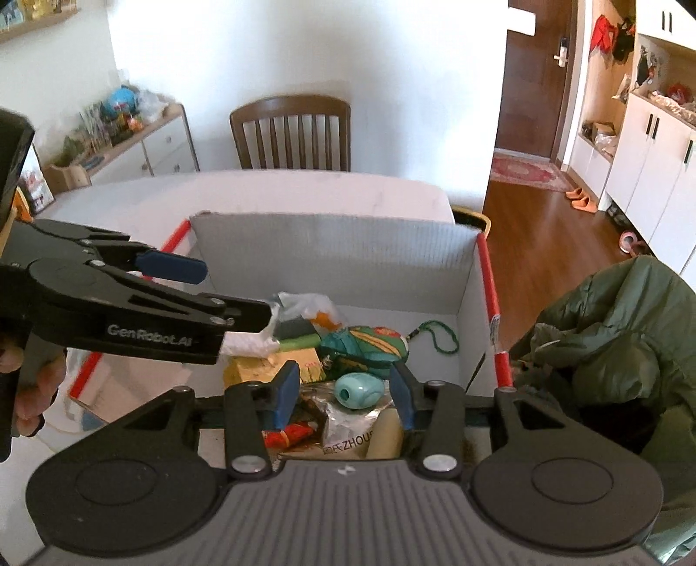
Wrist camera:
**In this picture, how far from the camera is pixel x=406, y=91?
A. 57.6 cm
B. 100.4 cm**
B. 100.4 cm

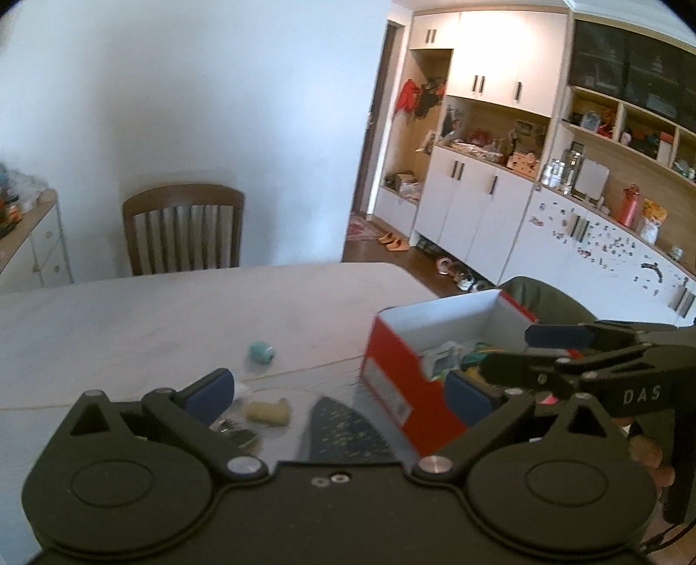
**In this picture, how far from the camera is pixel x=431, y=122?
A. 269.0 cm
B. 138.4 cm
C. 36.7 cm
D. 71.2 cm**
A. 269.0 cm

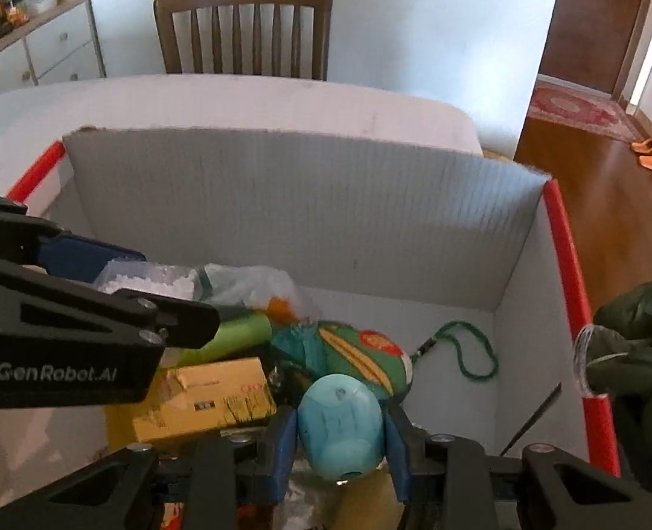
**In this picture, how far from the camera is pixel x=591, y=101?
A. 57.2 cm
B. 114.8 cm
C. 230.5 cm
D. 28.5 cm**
C. 230.5 cm

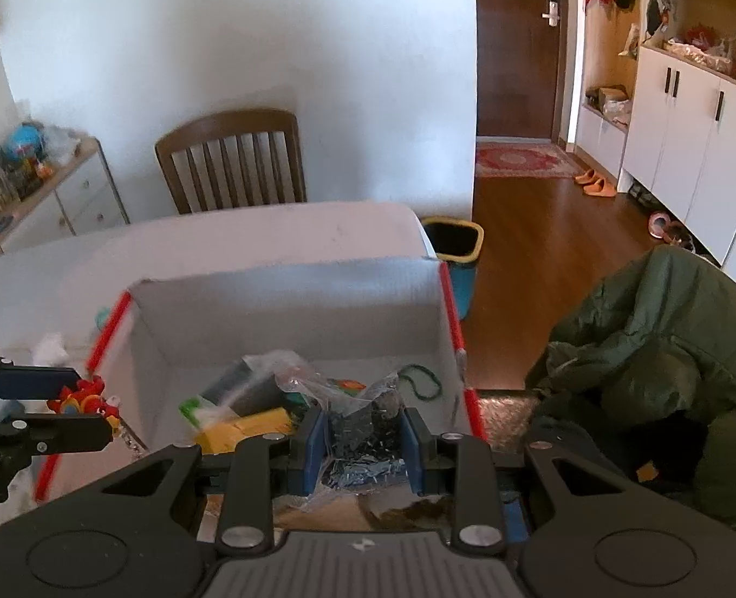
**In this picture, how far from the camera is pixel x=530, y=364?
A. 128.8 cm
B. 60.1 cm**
A. 128.8 cm

